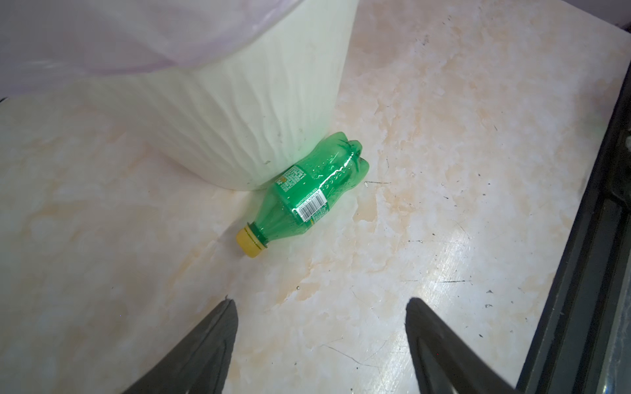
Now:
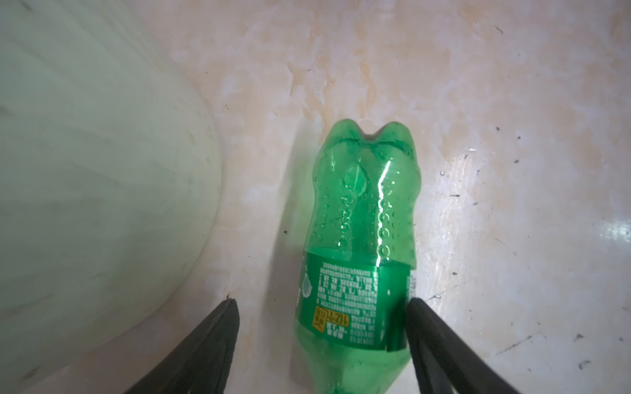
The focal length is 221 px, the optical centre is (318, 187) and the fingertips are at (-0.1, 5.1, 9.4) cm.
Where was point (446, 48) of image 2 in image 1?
[464, 125]
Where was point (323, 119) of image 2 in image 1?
[388, 133]
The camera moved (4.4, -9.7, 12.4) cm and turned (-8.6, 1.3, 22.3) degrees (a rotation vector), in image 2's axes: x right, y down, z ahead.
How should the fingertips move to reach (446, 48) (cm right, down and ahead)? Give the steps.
Match in image 1: (464, 125)
Lens distortion: small
Without the rotation = (464, 125) rotated by (8.6, -1.3, -22.3) degrees = (425, 35)
Shift in x = 425 - 446 = -21 px
Pixels from centre = 425 - 318 = 107 px
Depth = (focal length × move right - pixels from centre × move ahead) / shift = (221 × 4.4 - 107 × 12.4) / (-21) = (972.4 - 1326.8) / (-21) = -354.4 / (-21) = 16.9 cm
Right of the camera ≈ 9.7 cm
Down from the camera ≈ -9.9 cm
Offset = (right, down, depth) - fingertips = (9.7, -9.9, 16.9) - (-0.1, 5.1, 9.4) = (9.8, -15.0, 7.5) cm
Would the fingertips close on that exact spot? no
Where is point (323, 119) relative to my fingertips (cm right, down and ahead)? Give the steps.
Match in image 1: (388, 133)
Lens distortion: small
Without the rotation = (388, 133) rotated by (8.6, -1.3, -22.3) degrees = (353, 74)
Shift in y = 74 - 119 = -45 px
Pixels from centre = 74 - 187 = -113 px
Depth = (focal length × move down - pixels from centre × move ahead) / shift = (221 × (-9.7) - (-113) × 12.4) / (-45) = (-2143.7 - (-1401.2)) / (-45) = -742.5 / (-45) = 16.5 cm
Right of the camera ≈ 0.4 cm
Down from the camera ≈ -4.7 cm
Offset = (right, down, depth) - fingertips = (0.4, -4.7, 16.5) - (-0.1, 5.1, 9.4) = (0.5, -9.8, 7.1) cm
Would the fingertips close on that exact spot? no
